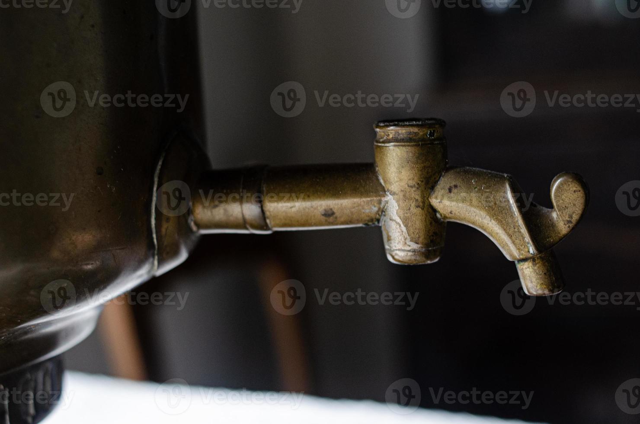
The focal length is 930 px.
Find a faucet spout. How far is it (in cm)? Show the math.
Position in the image: (515, 219)
Edges: (440, 179), (558, 241)
Span in the image = sqrt((558 - 440)^2 + (241 - 179)^2) = 133 px
Actual span: about 4.2 cm
Distance from the camera = focal length * actual span / span in the image = 930 * 4.2 / 133 = 29.4 cm
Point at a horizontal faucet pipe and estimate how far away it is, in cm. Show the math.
Position in the image: (398, 202)
Edges: (197, 186), (581, 215)
Span in the image = sqrt((581 - 197)^2 + (215 - 186)^2) = 385 px
Actual span: about 12.7 cm
Distance from the camera = focal length * actual span / span in the image = 930 * 12.7 / 385 = 30.7 cm
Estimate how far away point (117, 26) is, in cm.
28.5
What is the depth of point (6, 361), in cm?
29.7
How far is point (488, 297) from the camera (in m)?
0.453
